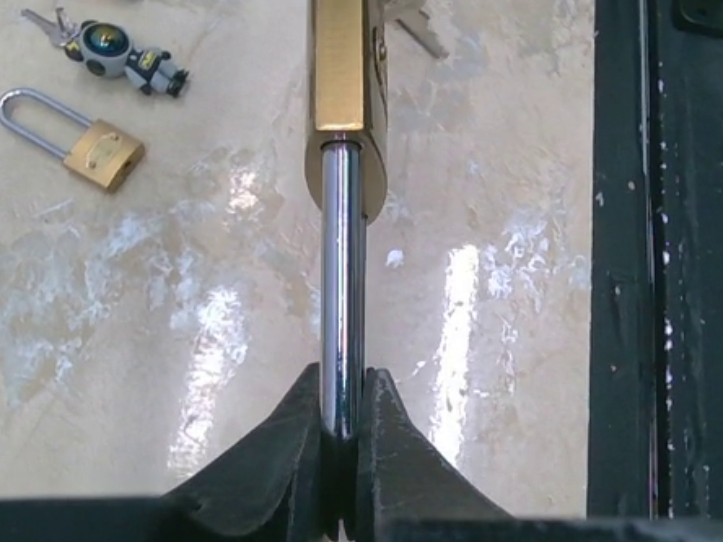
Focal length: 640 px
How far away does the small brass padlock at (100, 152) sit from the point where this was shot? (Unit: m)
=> 0.314
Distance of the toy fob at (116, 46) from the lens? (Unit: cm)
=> 32.4
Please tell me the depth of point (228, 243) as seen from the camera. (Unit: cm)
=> 31.8
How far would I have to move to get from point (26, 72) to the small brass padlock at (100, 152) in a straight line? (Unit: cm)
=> 6.8
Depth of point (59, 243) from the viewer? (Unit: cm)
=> 30.8
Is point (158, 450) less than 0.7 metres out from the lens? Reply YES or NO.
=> YES
